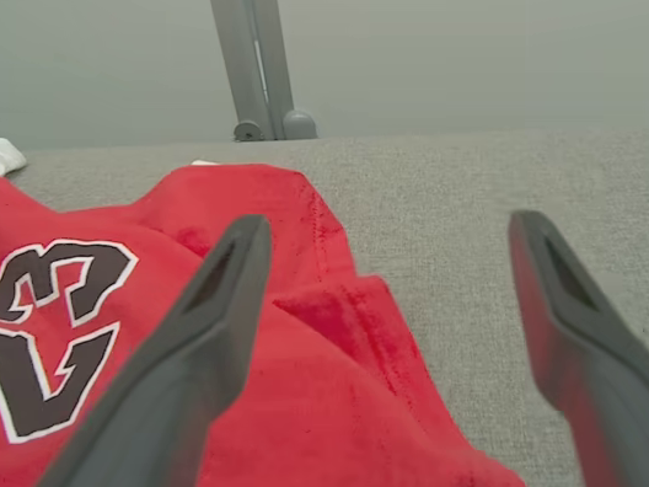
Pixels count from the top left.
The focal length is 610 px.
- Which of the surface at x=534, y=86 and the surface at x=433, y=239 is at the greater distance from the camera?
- the surface at x=534, y=86
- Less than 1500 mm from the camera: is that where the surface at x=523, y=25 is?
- yes
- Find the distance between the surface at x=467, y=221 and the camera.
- ~318 mm
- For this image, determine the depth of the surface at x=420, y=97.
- ~679 mm
